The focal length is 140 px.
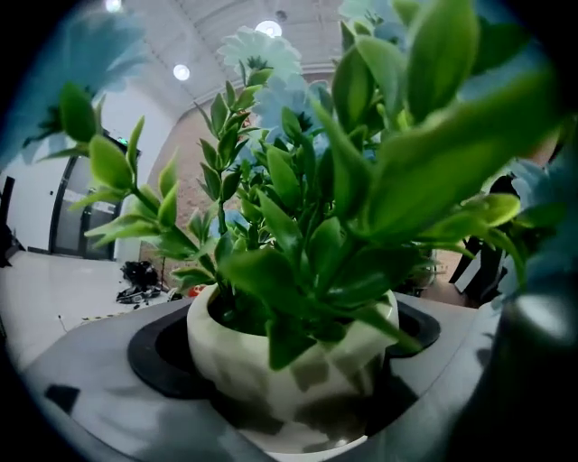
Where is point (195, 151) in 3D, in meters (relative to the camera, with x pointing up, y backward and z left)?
(1.764, -2.424, 2.165)

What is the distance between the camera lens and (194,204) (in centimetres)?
211.0

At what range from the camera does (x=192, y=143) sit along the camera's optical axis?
2.531m

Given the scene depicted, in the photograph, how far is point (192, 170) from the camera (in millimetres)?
2300

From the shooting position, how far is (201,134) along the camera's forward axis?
98.96 inches

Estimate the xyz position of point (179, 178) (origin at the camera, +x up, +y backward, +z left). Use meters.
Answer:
(1.130, -2.371, 2.466)

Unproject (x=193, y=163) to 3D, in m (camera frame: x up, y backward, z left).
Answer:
(1.395, -2.341, 2.076)

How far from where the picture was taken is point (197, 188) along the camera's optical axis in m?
2.169

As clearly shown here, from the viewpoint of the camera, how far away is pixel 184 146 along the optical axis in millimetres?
2591

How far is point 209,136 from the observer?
242.0 cm

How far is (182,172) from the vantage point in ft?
7.794

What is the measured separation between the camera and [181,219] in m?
2.126
